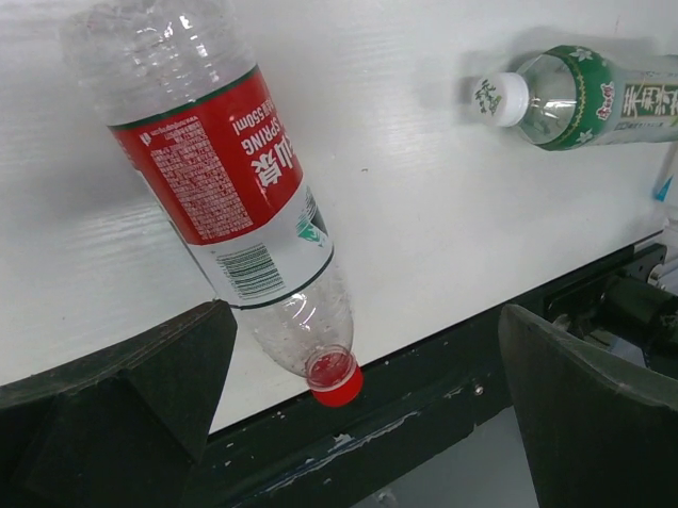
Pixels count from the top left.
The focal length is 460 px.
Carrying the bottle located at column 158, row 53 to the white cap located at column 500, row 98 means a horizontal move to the right in the frame.
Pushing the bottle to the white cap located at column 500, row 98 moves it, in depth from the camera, farther
